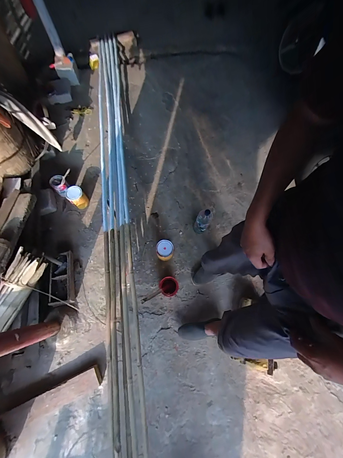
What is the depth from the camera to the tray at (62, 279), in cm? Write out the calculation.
Opposite edges: (61, 253), (62, 305)
Actual span across the line of sight ≈ 30.9 cm
Apparent span = √((62 - 61)² + (305 - 253)²) = 52 px
Focal length ≈ 200 px
Depth = focal length × actual span / apparent span = 200 × 30.9 / 52 = 118.8 cm
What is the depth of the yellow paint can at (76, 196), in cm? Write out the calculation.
Opposite edges: (69, 187), (85, 208)
Actual span across the line of sight ≈ 18.3 cm
Apparent span = √((85 - 69)² + (208 - 187)²) = 26 px
Depth = focal length × actual span / apparent span = 200 × 18.3 / 26 = 140.8 cm
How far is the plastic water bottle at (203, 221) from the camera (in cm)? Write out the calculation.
Opposite edges: (207, 208), (198, 234)
Actual span across the line of sight ≈ 16.6 cm
Apparent span = √((207 - 198)² + (234 - 208)²) = 28 px
Depth = focal length × actual span / apparent span = 200 × 16.6 / 28 = 118.6 cm
